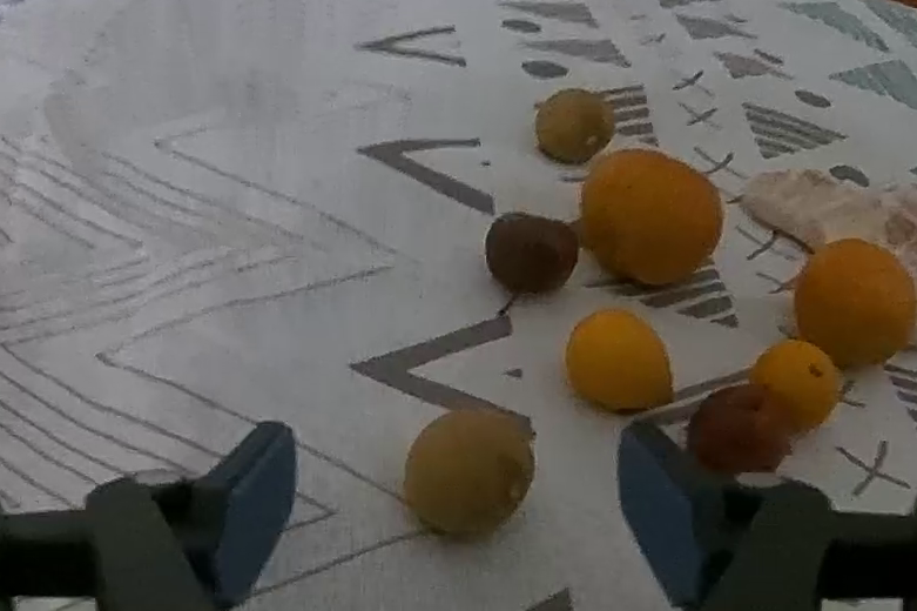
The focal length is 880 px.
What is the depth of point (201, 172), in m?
0.259
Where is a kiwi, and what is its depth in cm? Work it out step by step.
Pixel: (467, 474)
Opposite edges: (459, 541), (478, 409)
Apparent size = √((478 - 459)² + (541 - 409)²) = 133 px
Real size ≈ 2.8 cm
Distance from the camera = focal length × real size / apparent size = 880 × 2.8 / 133 = 18.5 cm
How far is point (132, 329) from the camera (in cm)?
20.6
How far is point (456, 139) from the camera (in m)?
0.297
